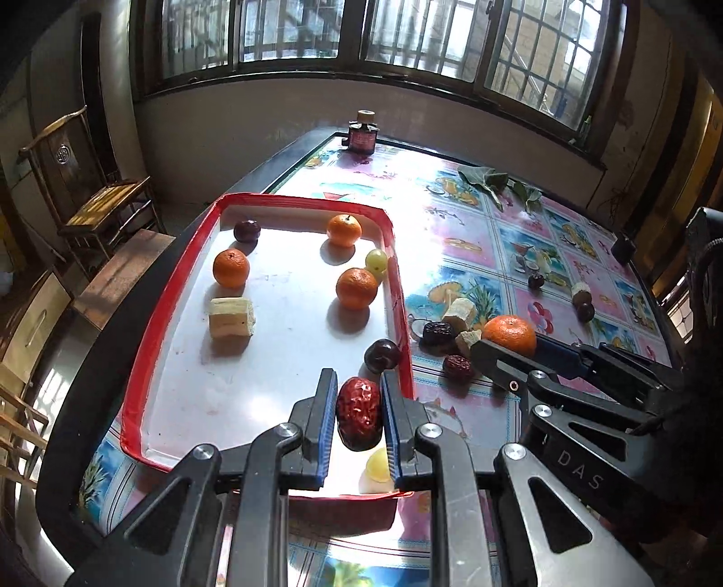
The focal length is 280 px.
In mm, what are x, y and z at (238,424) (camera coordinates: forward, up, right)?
(175, -86, -87)

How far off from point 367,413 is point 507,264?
0.316 meters

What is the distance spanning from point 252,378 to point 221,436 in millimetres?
53

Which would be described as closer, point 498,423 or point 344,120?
point 498,423

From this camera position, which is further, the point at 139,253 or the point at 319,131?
the point at 139,253

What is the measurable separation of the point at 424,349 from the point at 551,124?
1459 mm

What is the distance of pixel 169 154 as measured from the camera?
4.091 feet

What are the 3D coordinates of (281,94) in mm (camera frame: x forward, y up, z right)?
(1003, 1001, -366)

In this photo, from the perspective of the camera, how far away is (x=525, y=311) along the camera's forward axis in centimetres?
28.3

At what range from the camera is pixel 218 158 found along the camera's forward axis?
1.289 metres

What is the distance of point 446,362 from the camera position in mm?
220

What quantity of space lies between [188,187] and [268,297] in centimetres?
174.6

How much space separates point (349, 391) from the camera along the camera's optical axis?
4.42 inches

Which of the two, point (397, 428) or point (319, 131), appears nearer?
point (397, 428)

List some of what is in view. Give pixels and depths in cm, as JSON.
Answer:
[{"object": "wrinkly red date", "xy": [359, 413], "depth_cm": 10.6}, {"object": "red tray", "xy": [171, 289], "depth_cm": 20.8}, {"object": "green grape", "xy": [376, 261], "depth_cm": 27.6}, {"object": "pale chunk", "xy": [230, 317], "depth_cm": 20.0}, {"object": "tabletop", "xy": [457, 225], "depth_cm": 37.6}]

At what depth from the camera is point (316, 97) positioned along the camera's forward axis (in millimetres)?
1011

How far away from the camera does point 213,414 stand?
17.5cm

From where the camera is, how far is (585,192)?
40.57 inches
